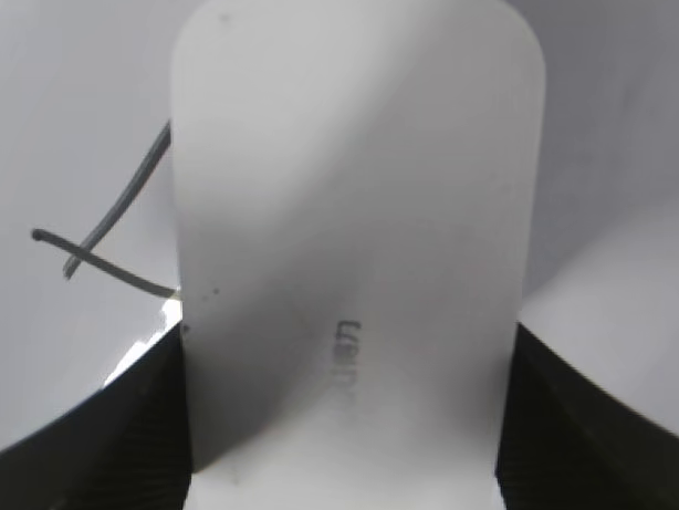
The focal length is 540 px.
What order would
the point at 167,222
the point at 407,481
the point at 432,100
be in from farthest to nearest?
the point at 167,222 → the point at 407,481 → the point at 432,100

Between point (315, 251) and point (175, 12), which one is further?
point (175, 12)

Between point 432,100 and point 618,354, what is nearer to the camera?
point 432,100

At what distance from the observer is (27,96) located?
0.149 metres

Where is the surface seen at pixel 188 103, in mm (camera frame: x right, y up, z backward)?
(-24, 24, -87)

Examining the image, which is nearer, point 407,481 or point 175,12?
point 407,481

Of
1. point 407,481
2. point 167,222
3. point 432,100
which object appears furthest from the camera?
point 167,222

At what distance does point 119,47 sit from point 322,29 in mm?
85

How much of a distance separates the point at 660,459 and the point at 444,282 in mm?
39

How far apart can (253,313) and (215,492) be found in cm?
3.8

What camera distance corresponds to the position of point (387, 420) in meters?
0.100

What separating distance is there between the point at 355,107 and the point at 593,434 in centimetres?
5.8

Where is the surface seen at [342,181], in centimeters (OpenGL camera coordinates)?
(0.0, 1.2, -8.8)

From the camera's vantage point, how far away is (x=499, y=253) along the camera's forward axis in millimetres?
93

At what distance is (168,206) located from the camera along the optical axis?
0.160 m

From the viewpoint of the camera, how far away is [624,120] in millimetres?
138

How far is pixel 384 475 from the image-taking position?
0.104m

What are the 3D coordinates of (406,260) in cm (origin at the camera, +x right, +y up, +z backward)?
(1.1, -0.1, -9.1)

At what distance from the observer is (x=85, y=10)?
0.462 feet

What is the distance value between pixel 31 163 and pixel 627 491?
16.2 centimetres

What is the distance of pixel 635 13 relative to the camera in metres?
0.129

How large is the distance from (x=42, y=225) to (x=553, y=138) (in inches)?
5.83

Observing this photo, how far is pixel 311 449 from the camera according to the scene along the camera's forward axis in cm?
10.3
